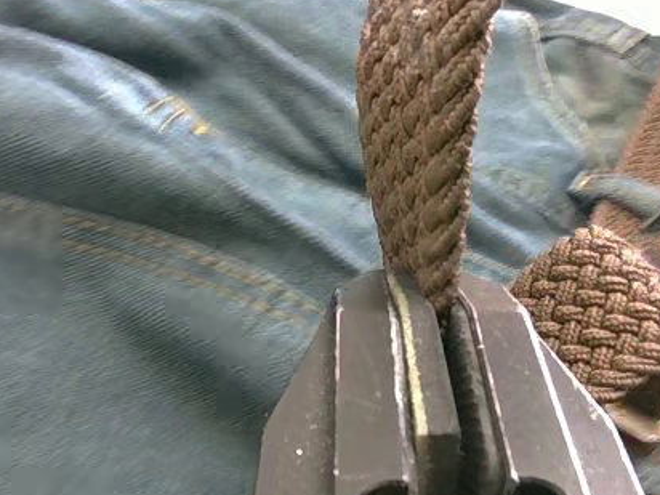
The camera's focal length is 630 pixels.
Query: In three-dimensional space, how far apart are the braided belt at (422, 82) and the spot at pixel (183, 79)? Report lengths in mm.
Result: approx. 162 mm
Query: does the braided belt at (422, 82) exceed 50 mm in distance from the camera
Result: yes
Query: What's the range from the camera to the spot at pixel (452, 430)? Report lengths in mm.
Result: approx. 60 mm
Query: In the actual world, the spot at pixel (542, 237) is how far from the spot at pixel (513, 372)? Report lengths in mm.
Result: approx. 152 mm
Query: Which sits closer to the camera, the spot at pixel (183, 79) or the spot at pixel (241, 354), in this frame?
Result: the spot at pixel (241, 354)
